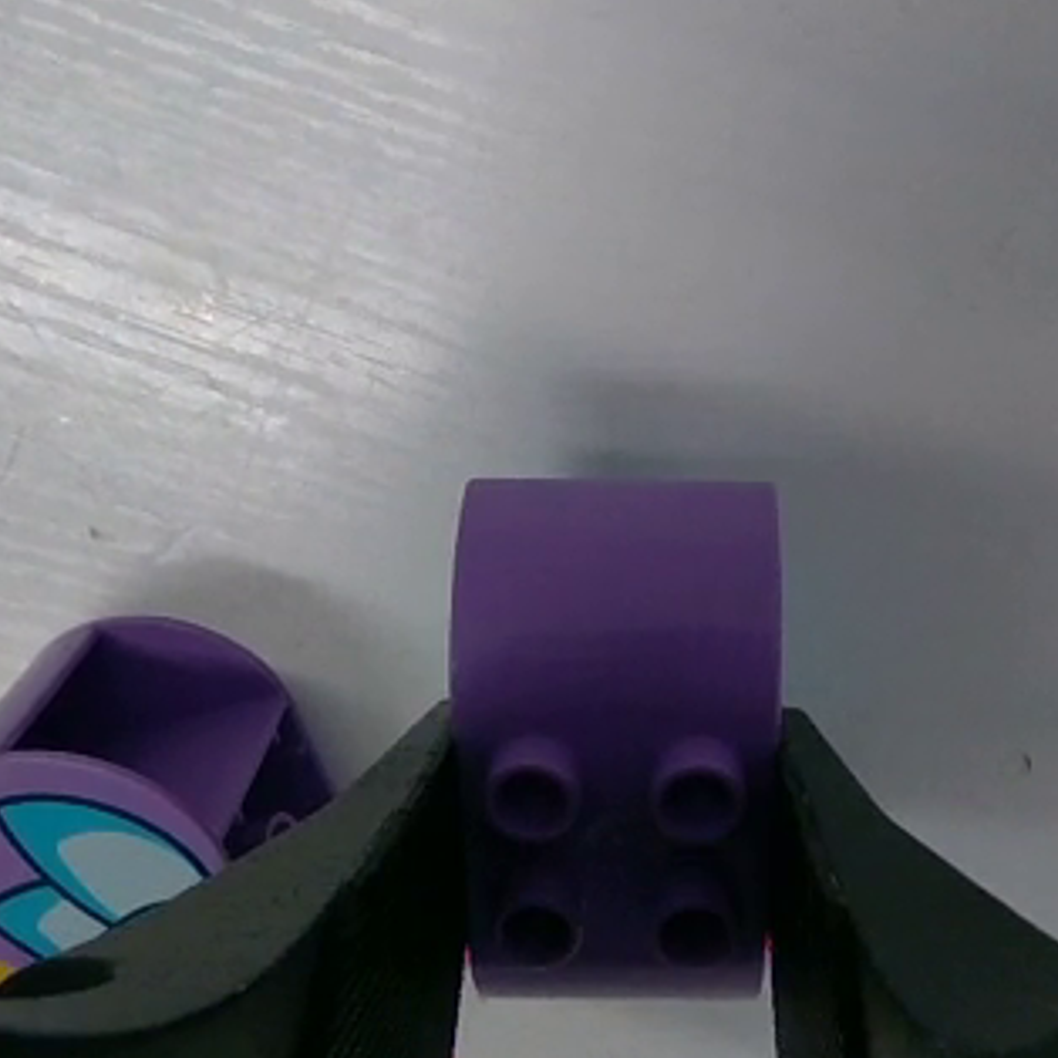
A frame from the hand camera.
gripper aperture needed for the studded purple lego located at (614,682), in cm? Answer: I'd put it at 3.0 cm.
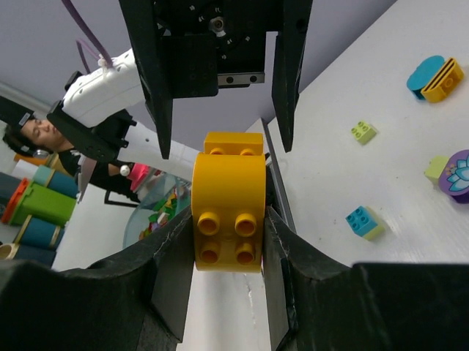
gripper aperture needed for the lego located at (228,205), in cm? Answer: I'd put it at 3.3 cm.
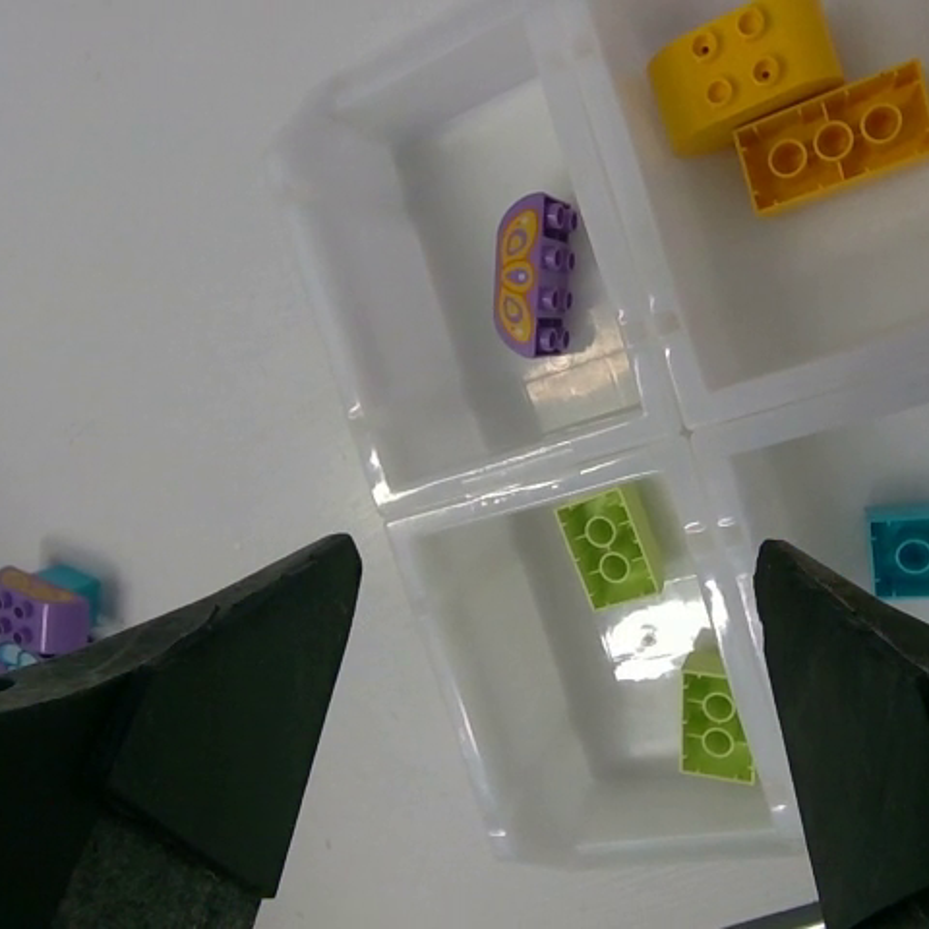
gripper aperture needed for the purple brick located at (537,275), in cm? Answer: I'd put it at 3.1 cm.
